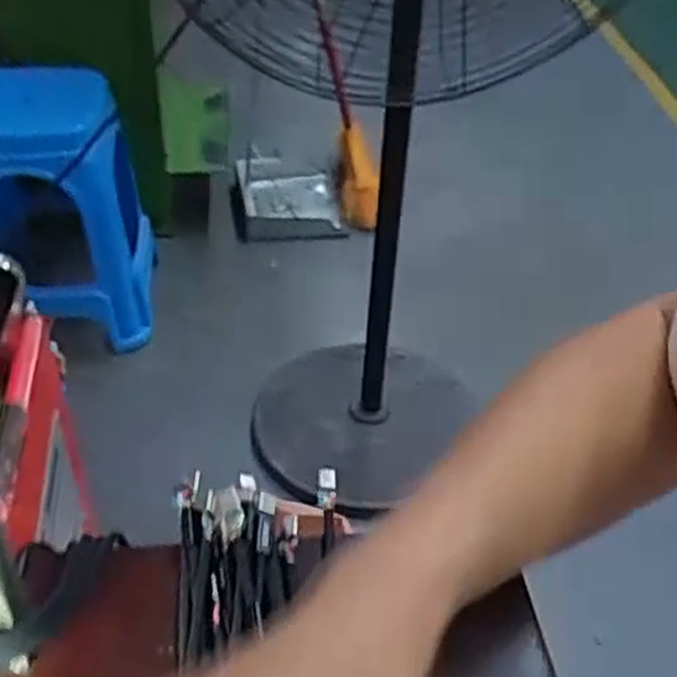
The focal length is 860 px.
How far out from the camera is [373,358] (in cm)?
165.4

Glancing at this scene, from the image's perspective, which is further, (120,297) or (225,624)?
(120,297)

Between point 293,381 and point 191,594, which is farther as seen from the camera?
point 293,381

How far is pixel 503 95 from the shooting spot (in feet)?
3.759

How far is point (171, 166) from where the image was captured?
2.147m

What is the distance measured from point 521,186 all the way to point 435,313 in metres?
0.350

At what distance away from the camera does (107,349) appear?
5.768 feet

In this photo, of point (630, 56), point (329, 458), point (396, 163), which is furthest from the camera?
point (329, 458)

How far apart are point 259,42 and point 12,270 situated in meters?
1.705

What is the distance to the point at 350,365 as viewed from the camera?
169.1cm

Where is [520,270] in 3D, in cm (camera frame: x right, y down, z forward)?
(32.4, -12.1, 155.1)

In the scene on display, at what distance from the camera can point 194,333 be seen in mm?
1801

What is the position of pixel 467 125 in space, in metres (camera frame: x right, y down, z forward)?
(0.179, -0.296, 1.214)

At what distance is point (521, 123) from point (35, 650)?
104.8 cm

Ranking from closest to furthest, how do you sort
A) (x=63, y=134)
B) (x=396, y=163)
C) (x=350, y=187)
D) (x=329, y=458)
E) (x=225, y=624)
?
(x=225, y=624) → (x=396, y=163) → (x=329, y=458) → (x=63, y=134) → (x=350, y=187)

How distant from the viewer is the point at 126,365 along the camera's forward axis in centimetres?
175.8

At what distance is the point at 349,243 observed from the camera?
212.7cm

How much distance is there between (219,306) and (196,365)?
0.457 ft

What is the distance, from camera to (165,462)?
1.696 meters

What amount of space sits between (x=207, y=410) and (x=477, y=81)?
0.918 metres

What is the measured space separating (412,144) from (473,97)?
0.144 m

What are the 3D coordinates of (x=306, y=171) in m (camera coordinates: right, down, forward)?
(-0.088, -0.452, 2.355)

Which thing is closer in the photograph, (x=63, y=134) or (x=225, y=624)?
(x=225, y=624)
